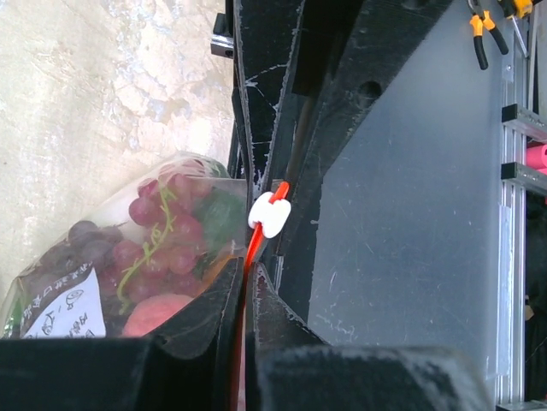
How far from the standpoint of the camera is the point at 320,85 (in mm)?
121

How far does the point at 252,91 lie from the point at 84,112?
0.957 feet

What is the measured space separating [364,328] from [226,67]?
373 millimetres

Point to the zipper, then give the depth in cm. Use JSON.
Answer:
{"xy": [251, 251], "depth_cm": 14.0}

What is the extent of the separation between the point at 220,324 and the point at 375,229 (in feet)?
1.501

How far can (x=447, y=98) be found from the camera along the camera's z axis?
621 millimetres

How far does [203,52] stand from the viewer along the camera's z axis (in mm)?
417

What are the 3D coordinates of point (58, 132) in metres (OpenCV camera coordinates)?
(-0.199, -0.068, 0.335)

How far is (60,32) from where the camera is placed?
34.3 cm

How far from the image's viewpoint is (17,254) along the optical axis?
31.0 cm

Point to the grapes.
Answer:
[154,244]

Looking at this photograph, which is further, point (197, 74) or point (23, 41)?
point (197, 74)

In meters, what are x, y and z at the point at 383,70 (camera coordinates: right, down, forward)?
(0.034, -0.041, 0.113)

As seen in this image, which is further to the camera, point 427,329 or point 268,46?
point 427,329

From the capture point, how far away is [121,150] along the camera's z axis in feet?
1.190

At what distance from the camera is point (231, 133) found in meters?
0.426

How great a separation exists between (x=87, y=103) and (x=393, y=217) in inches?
16.29

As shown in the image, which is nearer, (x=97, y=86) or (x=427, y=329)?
(x=97, y=86)

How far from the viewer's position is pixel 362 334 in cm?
48.6
